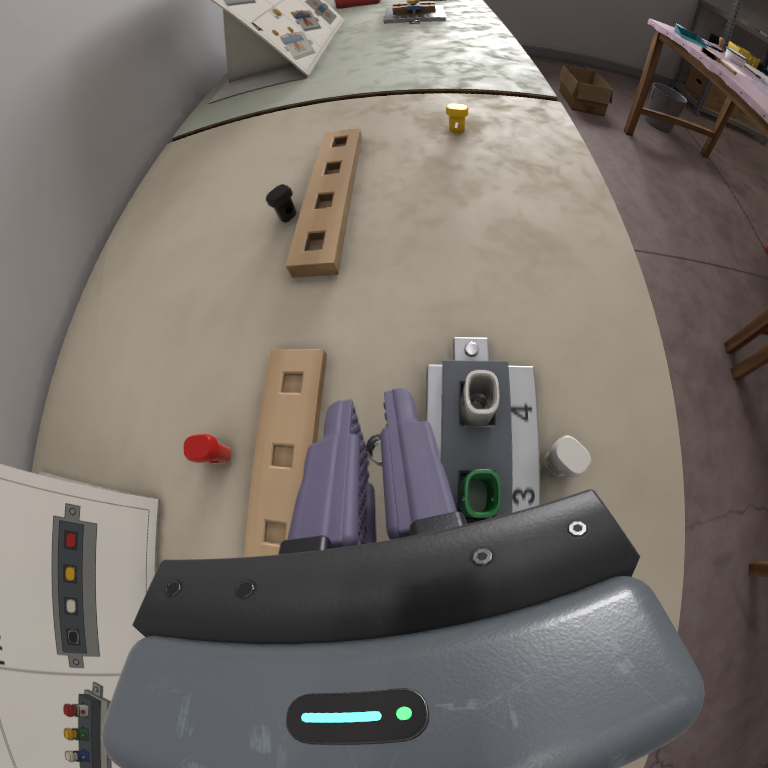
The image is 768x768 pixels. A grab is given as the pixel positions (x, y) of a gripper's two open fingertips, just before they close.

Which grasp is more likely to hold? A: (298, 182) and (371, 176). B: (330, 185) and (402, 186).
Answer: A

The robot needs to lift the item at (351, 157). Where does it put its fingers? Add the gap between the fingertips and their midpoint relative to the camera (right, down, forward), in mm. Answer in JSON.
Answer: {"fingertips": [[306, 177], [365, 186]], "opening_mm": 69, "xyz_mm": [-48, -198, 320]}

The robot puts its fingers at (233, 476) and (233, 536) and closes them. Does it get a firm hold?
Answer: No

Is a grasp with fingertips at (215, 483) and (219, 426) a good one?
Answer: Yes

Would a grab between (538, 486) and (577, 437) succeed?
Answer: Yes

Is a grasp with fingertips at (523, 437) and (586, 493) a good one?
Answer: Yes

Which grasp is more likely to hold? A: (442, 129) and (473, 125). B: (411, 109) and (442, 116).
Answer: A

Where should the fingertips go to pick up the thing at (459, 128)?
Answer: [[429, 122], [485, 129]]

